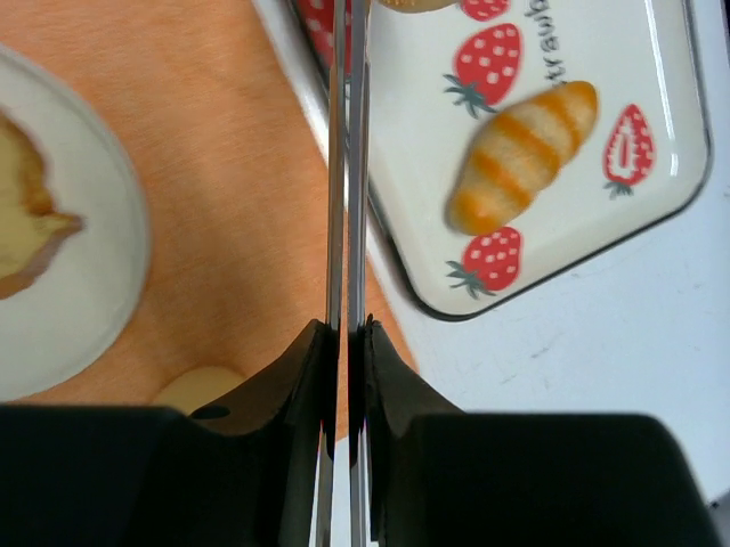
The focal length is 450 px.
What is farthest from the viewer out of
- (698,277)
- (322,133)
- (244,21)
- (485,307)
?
(698,277)

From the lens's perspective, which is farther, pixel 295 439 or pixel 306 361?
pixel 306 361

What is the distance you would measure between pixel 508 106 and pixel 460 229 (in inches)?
3.63

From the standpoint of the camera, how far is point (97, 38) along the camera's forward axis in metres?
0.240

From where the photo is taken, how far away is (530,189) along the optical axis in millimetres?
294

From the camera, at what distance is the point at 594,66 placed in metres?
0.316

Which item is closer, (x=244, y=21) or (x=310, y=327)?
(x=310, y=327)

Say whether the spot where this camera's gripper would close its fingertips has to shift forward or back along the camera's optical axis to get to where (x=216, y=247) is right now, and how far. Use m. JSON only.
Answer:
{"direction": "forward", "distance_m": 0.133}

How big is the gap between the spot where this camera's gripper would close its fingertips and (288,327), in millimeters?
163

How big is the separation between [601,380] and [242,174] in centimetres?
34.8

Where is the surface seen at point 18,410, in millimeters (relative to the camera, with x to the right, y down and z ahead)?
(-27, 10, 34)

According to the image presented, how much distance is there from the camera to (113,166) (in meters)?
0.254

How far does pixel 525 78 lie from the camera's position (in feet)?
1.009

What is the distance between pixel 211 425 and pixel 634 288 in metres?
0.404

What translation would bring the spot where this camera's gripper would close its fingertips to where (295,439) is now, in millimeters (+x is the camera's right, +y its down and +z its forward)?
(-6, 11, -73)

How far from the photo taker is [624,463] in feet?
0.104

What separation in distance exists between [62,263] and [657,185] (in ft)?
1.402

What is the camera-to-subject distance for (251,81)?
0.852 feet

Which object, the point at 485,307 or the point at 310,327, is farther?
the point at 485,307

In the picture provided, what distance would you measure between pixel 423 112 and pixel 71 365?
277mm

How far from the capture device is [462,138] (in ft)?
1.012

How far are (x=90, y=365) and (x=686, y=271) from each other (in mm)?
474

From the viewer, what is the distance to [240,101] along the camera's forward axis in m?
0.262

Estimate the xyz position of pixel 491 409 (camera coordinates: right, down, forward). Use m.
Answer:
(0.106, 0.109, 0.375)

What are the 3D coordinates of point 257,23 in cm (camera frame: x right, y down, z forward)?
(-6.2, -14.7, 25.3)

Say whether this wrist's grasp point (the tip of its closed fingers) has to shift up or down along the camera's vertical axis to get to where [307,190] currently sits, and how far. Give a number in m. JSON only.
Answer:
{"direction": "up", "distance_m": 0.073}

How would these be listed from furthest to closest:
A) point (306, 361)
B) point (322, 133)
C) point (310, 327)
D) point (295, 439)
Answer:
point (322, 133) → point (310, 327) → point (306, 361) → point (295, 439)
